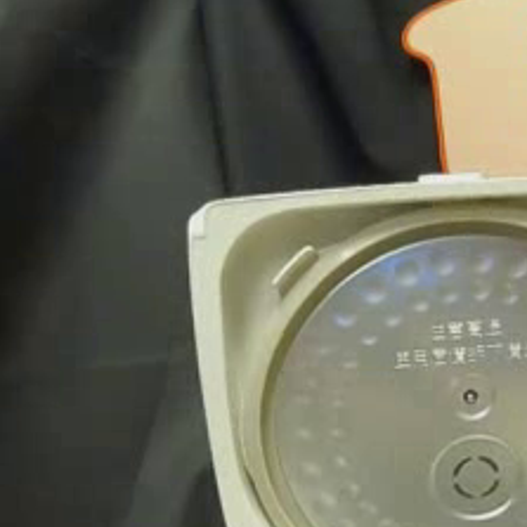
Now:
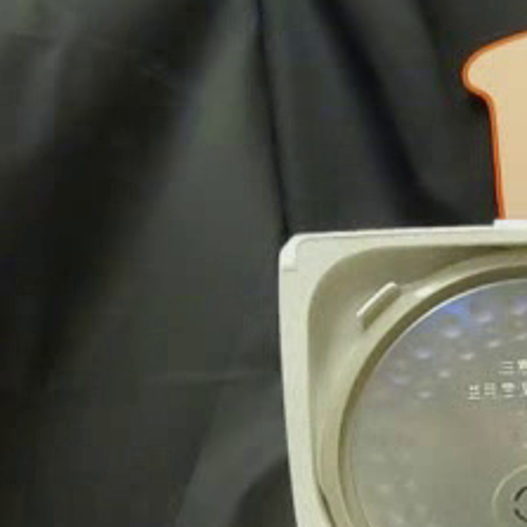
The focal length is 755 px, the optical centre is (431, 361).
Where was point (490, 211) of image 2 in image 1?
[426, 173]
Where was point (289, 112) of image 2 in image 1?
[230, 89]
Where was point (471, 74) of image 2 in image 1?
[411, 38]
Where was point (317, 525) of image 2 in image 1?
[244, 508]
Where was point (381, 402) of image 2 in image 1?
[304, 374]
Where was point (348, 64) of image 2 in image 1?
[288, 38]
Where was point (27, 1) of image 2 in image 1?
out of view
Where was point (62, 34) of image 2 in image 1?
out of view
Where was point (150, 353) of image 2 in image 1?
[92, 339]
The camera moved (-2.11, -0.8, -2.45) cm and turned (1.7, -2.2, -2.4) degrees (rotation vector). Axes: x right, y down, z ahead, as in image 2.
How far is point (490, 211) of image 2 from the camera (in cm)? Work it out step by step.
Match in image 1: (426, 173)
Lens distortion: too large to triangulate
Estimated depth ≈ 76.9 cm
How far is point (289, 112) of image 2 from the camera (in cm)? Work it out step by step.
Match in image 1: (230, 89)
Lens distortion: too large to triangulate
Estimated depth ≈ 92.1 cm
